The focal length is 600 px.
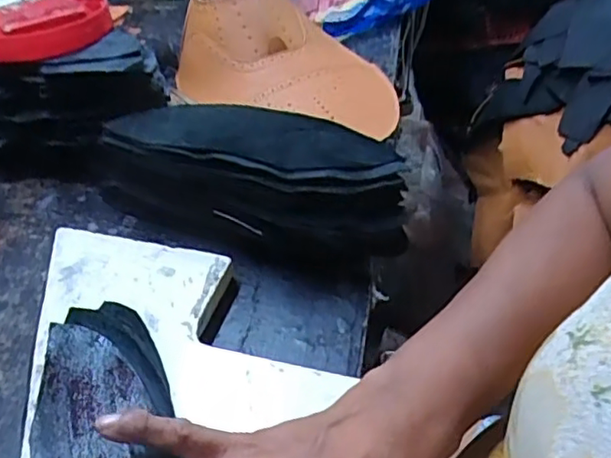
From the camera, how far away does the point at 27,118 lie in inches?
19.40

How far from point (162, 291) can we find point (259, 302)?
0.222ft

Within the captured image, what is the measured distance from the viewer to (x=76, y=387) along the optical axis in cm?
31.0

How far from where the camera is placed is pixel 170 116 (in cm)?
46.1

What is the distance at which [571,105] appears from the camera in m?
0.941

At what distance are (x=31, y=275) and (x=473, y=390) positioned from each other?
334 mm

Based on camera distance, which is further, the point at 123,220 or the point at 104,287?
the point at 123,220

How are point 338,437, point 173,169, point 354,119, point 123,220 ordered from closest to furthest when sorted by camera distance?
point 338,437 < point 173,169 < point 123,220 < point 354,119

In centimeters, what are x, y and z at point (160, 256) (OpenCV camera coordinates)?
(-10.4, 2.0, 42.7)

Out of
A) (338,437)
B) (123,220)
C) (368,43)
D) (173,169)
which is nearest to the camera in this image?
(338,437)

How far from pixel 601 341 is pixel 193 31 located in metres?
0.522

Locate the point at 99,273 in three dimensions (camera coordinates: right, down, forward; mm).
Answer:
(-145, 31, 414)

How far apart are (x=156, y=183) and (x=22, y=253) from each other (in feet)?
0.406

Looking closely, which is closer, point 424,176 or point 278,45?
point 278,45

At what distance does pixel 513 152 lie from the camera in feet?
3.275

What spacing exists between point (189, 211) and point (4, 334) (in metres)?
0.158

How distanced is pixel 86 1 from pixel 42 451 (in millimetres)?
399

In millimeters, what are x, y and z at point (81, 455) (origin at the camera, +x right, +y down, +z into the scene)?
(-109, 110, 280)

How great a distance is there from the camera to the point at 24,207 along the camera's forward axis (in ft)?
1.681

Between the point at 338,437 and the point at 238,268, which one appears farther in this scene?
the point at 238,268

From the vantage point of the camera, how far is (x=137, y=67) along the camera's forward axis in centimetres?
46.2

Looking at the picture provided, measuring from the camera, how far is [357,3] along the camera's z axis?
738 millimetres

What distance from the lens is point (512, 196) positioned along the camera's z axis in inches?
39.48
